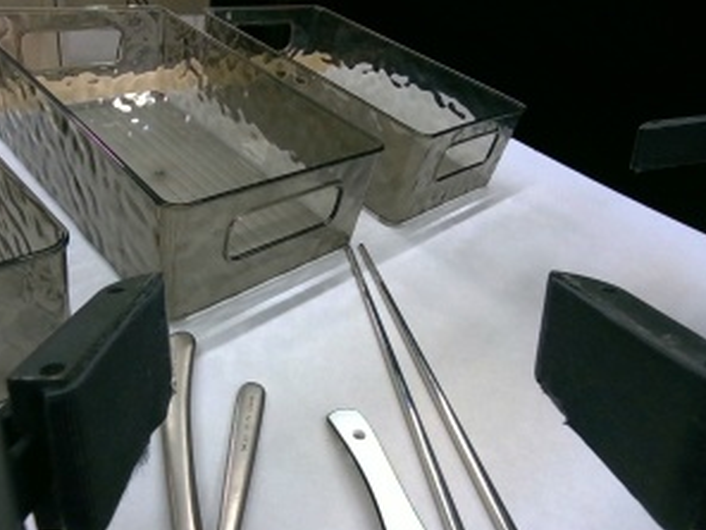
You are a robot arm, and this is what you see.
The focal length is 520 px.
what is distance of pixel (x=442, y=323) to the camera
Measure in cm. 32.2 cm
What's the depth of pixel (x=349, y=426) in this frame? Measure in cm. 24.1 cm
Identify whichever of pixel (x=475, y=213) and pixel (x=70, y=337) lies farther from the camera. pixel (x=475, y=213)
